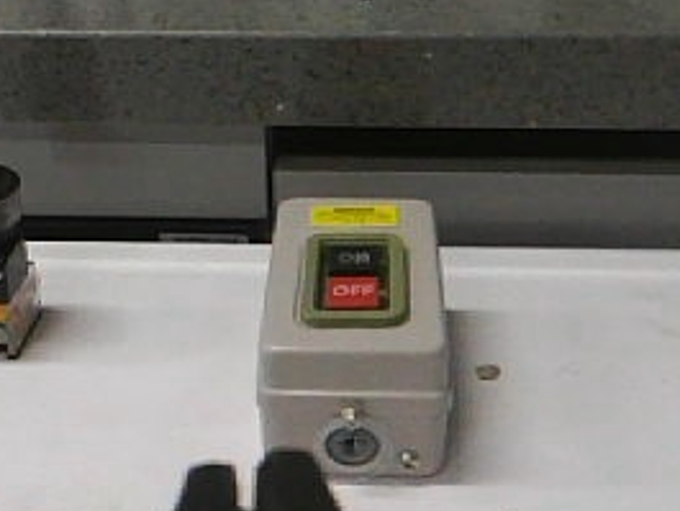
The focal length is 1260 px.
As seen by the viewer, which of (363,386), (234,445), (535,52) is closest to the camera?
(363,386)

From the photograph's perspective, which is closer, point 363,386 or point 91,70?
point 363,386

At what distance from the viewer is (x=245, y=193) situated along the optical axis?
526mm

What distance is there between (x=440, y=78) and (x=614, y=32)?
66 mm

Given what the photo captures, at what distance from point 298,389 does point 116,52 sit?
0.174 metres

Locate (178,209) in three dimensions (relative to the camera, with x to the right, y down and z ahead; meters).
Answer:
(-0.069, -0.020, 0.531)

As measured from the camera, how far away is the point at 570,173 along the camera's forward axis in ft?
1.693

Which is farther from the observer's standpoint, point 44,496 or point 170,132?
point 170,132

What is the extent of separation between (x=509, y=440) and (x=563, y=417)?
23mm

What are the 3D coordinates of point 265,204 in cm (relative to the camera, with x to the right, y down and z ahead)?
(-3.1, -2.2, 52.9)

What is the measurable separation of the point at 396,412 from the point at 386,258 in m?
0.057

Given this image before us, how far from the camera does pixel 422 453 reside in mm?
390

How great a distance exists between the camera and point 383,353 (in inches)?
14.69

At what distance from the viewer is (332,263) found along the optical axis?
0.413m

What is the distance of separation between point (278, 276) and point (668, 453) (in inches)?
5.33

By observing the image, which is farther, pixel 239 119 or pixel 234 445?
pixel 239 119

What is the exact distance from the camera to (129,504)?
0.388 meters

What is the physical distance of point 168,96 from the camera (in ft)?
1.613

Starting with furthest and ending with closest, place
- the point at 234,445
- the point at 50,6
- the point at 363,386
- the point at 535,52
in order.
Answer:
the point at 50,6 > the point at 535,52 > the point at 234,445 > the point at 363,386

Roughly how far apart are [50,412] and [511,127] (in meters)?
0.214

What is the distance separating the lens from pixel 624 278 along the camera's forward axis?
0.508 metres

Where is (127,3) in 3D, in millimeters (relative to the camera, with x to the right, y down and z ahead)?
(-88, -104, 513)

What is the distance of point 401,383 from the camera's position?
14.85 inches
